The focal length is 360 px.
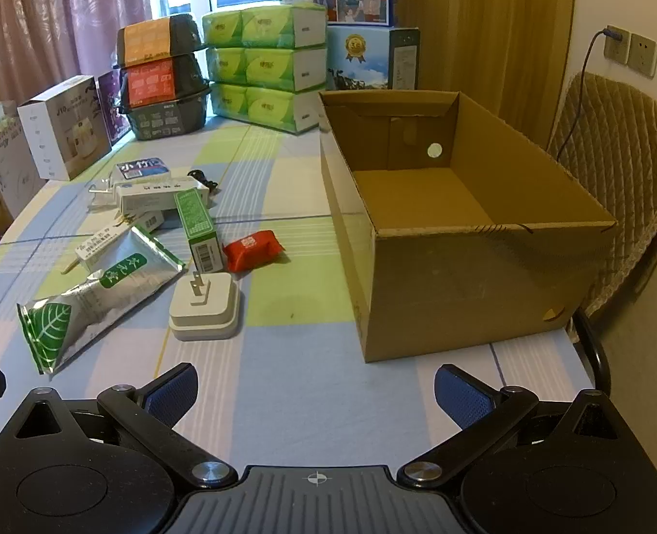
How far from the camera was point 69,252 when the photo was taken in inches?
16.41

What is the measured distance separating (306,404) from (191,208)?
0.25 meters

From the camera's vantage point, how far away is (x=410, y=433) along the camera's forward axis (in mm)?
243

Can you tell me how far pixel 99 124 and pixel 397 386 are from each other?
2.435 feet

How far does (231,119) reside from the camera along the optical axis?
74.2cm

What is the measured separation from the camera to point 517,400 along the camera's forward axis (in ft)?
0.26

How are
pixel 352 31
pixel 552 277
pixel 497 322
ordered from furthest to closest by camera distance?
pixel 352 31 → pixel 497 322 → pixel 552 277

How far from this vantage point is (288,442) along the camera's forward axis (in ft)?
0.79

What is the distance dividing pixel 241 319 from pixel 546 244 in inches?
10.53

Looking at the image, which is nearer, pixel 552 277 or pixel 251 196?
pixel 552 277

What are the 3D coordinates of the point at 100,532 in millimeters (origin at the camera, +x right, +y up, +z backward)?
(-32, -38, -34)

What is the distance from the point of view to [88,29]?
43.80 inches

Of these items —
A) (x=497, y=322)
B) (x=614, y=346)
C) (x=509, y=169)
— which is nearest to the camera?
(x=497, y=322)

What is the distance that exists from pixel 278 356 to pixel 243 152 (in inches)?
16.90

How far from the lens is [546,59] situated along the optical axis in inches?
28.15

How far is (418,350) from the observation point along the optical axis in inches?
11.34

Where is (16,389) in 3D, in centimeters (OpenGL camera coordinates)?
(-31.5, -12.2, -24.9)

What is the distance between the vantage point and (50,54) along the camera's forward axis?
1.11 metres

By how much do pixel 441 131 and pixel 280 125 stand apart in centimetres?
30.7

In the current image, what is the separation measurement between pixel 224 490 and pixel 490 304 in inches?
10.04

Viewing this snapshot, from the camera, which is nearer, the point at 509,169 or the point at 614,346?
the point at 509,169

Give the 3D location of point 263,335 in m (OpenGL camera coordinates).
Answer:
(-0.057, -0.061, -0.317)
